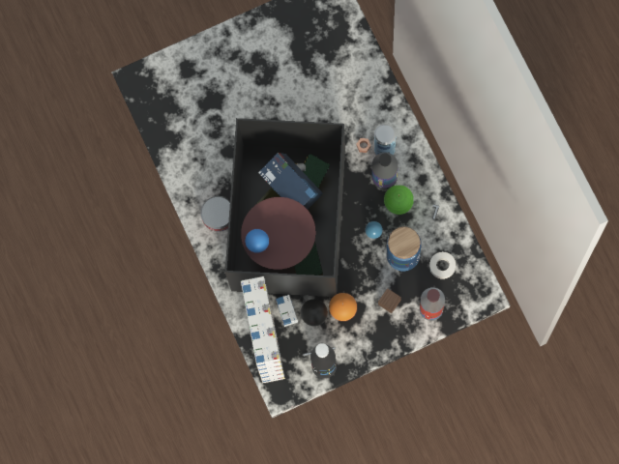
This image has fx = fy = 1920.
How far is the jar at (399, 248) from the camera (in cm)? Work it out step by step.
True size ≈ 7.9 cm
Edges: (387, 248), (420, 248)
Apparent size = 420 − 387 = 33 px
Depth = focal length × true size / apparent size = 1920 × 7.9 / 33 = 459.6 cm
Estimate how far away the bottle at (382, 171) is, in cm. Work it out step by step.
True size ≈ 6.1 cm
Edges: (371, 171), (397, 171)
Apparent size = 397 − 371 = 26 px
Depth = focal length × true size / apparent size = 1920 × 6.1 / 26 = 450.5 cm
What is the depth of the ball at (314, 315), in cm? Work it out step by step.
True size ≈ 6.3 cm
Edges: (314, 299), (314, 325)
Apparent size = 325 − 299 = 26 px
Depth = focal length × true size / apparent size = 1920 × 6.3 / 26 = 465.2 cm
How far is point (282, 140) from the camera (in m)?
4.755
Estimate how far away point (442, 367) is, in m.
5.589
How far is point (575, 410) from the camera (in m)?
5.548
